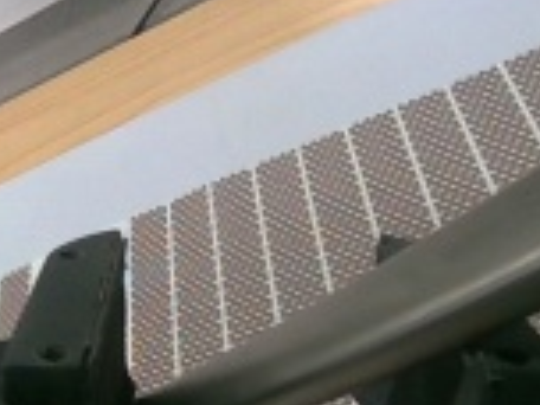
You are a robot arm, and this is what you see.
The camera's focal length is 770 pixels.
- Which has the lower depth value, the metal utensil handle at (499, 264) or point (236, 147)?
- The metal utensil handle at (499, 264).
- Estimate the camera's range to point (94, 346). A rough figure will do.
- 8 centimeters.
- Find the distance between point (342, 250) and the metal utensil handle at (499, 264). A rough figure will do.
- 10 centimeters.
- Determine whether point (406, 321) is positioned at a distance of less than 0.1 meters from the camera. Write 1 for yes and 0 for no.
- 1
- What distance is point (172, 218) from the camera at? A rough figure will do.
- 21 centimeters.
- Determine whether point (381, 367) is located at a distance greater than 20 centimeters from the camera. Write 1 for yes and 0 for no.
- 0
